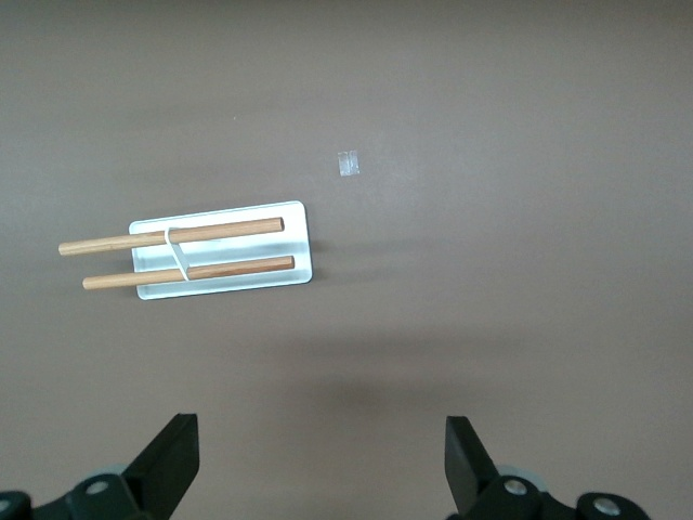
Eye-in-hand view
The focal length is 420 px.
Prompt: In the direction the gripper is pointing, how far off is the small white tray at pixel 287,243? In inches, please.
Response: 15.2 inches.

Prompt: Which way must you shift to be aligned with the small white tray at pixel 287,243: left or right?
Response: Left.

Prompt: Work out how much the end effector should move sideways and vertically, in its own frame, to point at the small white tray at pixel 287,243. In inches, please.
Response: Left by 2.8 inches and up by 2.2 inches.

